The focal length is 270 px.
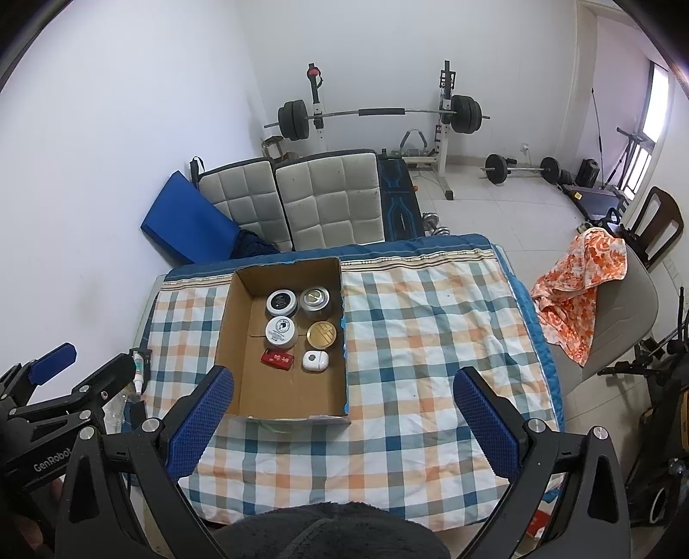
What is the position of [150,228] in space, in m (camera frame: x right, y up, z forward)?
(-0.674, 0.226, 0.739)

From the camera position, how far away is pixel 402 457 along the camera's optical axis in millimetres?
426

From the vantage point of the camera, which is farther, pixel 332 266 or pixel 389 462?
pixel 332 266

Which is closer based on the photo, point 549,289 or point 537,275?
point 549,289

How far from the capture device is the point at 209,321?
0.65 metres

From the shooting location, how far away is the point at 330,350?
575mm

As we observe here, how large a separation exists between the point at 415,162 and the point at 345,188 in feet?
5.00

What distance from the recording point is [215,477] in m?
0.42

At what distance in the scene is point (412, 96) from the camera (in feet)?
5.49

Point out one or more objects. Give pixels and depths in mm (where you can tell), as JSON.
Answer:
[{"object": "orange cloth", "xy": [577, 293]}, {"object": "silver tin", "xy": [315, 299], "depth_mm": 587}, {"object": "checked tablecloth", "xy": [431, 336], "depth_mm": 570}, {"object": "red packet", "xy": [277, 359], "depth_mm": 565}, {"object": "open cardboard box", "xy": [228, 327], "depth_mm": 538}, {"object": "small white case", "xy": [315, 360], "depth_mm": 544}]

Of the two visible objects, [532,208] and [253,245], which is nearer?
[253,245]

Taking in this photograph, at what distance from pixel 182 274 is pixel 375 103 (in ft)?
6.41

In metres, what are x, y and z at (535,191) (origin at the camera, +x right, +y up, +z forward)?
(1.919, 0.993, 1.964)

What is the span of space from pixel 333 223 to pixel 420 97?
159.2 centimetres

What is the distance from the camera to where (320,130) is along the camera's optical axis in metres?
1.78

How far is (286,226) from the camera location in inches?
46.25

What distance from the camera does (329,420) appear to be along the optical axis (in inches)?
16.63

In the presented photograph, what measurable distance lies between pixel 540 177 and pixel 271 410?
3234 mm
